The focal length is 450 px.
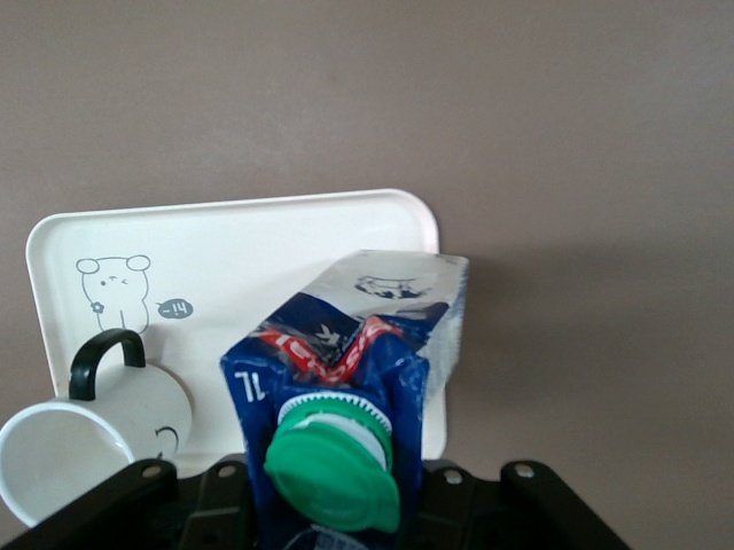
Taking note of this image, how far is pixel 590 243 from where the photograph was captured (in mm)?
316

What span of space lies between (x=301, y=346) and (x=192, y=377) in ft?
0.909

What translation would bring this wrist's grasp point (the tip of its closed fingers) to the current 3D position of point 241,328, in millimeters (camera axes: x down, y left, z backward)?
(-20, 88, -179)

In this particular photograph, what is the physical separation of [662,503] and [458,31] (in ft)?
1.277

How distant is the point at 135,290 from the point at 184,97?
0.492ft

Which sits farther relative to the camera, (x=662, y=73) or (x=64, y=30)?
(x=64, y=30)

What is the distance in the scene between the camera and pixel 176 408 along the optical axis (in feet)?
1.103

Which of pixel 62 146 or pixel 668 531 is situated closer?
pixel 62 146

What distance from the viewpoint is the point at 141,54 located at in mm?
313

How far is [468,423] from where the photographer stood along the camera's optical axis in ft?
1.137

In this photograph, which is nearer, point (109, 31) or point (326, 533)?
point (326, 533)

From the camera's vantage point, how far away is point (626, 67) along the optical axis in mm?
294

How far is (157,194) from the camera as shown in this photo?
0.330m

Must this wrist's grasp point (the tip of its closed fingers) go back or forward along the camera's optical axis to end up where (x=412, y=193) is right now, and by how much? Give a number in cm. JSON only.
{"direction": "forward", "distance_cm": 15.4}

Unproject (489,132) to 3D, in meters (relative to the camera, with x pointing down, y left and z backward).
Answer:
(-0.100, -0.083, -0.307)

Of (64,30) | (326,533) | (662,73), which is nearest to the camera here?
(326,533)

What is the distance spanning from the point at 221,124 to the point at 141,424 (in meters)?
0.215

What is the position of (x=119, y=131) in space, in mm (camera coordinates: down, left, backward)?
(-107, 184, -323)

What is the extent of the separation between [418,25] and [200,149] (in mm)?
176

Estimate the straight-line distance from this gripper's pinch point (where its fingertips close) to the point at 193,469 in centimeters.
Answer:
26.5

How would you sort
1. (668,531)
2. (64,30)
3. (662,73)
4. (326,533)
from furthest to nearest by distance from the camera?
(668,531) → (64,30) → (662,73) → (326,533)

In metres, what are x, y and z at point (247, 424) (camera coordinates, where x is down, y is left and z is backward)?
(0.035, 0.029, -0.106)

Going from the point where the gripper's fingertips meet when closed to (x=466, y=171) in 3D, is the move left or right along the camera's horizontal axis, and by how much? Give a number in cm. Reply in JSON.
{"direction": "right", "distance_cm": 7.9}

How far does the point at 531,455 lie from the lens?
1.141 ft

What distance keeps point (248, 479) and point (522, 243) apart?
261mm

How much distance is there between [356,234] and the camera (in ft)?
1.050

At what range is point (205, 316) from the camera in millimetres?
343
